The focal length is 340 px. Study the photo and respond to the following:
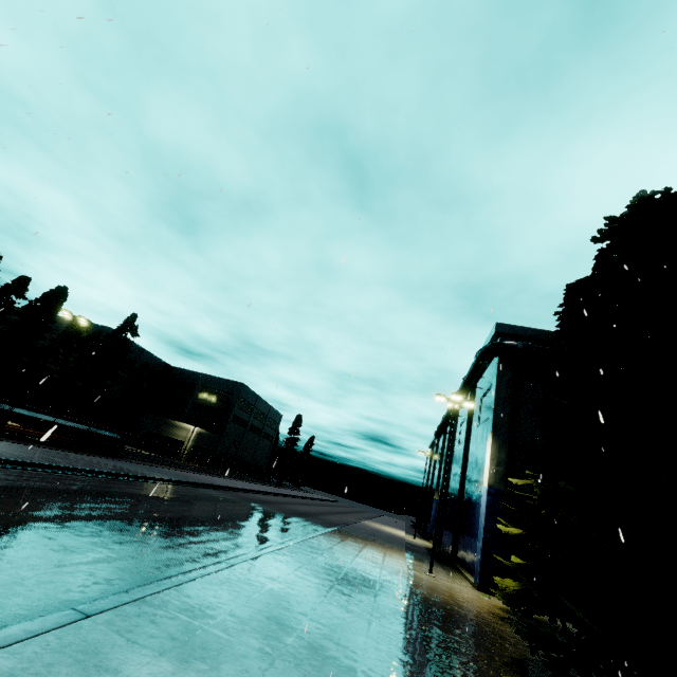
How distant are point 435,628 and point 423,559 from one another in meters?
17.0

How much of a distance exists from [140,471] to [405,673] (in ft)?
76.5

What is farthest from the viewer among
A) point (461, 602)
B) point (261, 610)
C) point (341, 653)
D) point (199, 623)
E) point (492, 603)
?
point (492, 603)

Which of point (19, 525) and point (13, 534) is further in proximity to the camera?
point (19, 525)

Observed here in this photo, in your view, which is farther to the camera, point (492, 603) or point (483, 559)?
point (483, 559)

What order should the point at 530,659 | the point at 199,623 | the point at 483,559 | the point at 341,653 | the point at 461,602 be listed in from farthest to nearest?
the point at 483,559 > the point at 461,602 > the point at 530,659 > the point at 341,653 > the point at 199,623

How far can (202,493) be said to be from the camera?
79.1 ft

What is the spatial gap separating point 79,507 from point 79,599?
23.2 feet

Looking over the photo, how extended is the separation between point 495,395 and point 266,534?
15960 mm

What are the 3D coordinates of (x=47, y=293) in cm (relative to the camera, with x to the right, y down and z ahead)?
(-3522, -543, 4091)

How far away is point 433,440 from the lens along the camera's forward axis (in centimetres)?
6156

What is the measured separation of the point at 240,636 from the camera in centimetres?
554

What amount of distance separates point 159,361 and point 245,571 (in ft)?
206

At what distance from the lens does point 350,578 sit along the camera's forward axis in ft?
38.0

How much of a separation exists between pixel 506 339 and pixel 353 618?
67.1 ft

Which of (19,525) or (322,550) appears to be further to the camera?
(322,550)

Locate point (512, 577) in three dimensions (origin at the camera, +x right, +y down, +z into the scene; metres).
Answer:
(9.37, 12.84, 18.22)

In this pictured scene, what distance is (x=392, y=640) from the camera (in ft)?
23.9

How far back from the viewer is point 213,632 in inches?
213

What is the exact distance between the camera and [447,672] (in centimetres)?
694

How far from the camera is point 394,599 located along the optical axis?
1058 cm

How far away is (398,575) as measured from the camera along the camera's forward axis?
1442cm

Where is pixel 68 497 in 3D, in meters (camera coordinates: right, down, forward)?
(-9.59, 5.65, 12.01)
